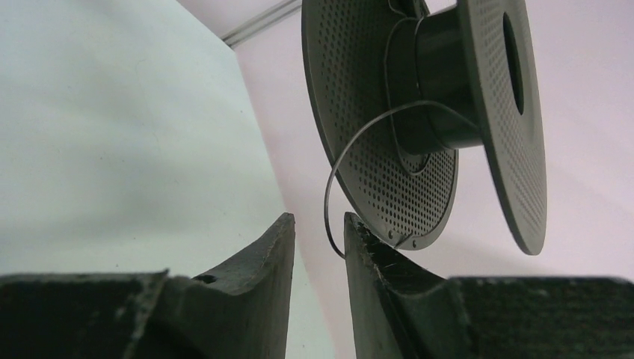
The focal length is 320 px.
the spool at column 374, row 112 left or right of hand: Right.
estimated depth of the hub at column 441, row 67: 16.5 cm.
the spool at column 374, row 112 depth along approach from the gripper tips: 5.2 cm.
